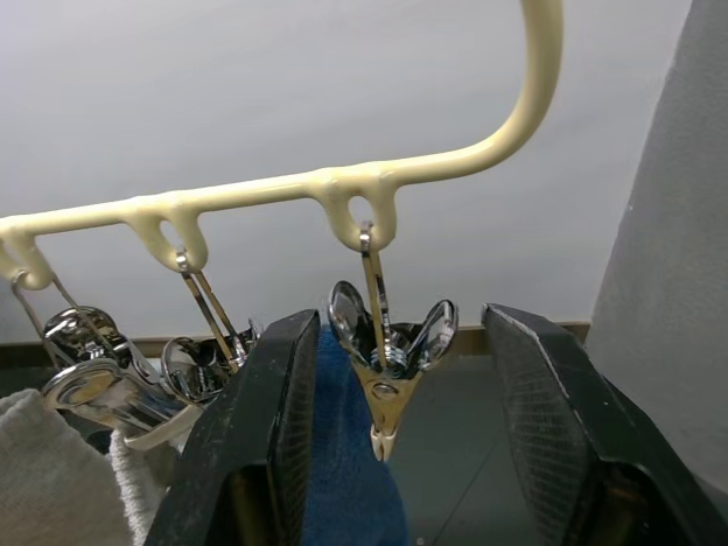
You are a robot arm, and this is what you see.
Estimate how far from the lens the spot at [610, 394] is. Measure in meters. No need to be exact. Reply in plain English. In camera coordinates, the spot at [610, 394] has a depth of 0.07m.
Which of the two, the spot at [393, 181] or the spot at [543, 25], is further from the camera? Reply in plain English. Of the spot at [393, 181] and the spot at [543, 25], the one with the larger depth is the spot at [393, 181].
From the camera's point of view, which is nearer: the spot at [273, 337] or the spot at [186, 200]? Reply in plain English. Of the spot at [273, 337] and the spot at [186, 200], the one in front from the camera's view is the spot at [273, 337].
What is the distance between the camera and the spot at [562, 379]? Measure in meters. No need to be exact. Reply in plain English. From where the picture was taken, the spot at [562, 379] is about 0.07m away.
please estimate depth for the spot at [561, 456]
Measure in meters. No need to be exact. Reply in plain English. Seen from the camera, the spot at [561, 456] lies at a depth of 0.07m.
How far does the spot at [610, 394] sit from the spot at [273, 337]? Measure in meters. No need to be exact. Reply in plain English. The distance separating the spot at [273, 337] and the spot at [610, 394] is roughly 0.06m.
